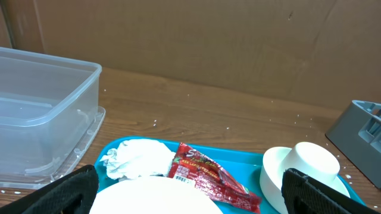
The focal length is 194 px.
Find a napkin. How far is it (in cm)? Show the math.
Location: (136, 157)
Edge pixels: (136, 140), (139, 176)
Size in pixels = sqrt((139 - 136)**2 + (176 - 140)**2) = 36 px
Physical size ~ 5.3 cm
Distance = focal length * physical size / size in pixels = 194 * 5.3 / 36 = 28.6 cm
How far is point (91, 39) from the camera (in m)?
0.563
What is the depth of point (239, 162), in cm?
34.7
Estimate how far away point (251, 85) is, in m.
0.622
